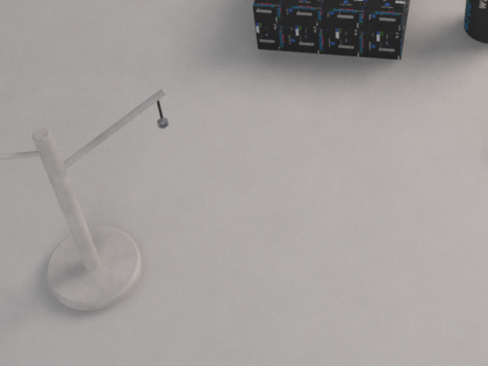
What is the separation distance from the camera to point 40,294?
1.062 metres

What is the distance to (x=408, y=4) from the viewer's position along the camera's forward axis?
125.9 centimetres

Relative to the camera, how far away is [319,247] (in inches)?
41.89

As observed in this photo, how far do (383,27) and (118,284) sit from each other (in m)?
0.444

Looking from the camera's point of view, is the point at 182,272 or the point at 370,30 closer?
the point at 182,272

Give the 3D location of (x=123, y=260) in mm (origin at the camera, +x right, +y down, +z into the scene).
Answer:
(-130, 83, 1062)

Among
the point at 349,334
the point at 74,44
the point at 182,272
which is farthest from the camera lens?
the point at 74,44

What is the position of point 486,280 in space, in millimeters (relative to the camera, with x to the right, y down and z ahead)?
(250, 100, 1018)

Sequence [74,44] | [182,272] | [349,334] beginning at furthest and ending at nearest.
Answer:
[74,44] > [182,272] > [349,334]

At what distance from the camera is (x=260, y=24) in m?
1.225

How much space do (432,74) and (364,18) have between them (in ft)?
0.360

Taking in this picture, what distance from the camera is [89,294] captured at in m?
1.039

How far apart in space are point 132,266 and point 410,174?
12.90 inches

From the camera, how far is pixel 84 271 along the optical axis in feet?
3.473

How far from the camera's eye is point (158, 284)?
1.055 metres

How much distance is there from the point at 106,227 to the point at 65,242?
0.154 ft

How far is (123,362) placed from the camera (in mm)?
1001

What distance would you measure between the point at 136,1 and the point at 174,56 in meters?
0.125

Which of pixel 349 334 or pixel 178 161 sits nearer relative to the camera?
pixel 349 334

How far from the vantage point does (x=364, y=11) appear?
3.865 ft

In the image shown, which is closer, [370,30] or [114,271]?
[114,271]

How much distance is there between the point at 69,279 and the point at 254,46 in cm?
40.2

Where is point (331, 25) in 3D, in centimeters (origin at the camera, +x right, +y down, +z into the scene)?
(10.6, -19.2, 120.2)
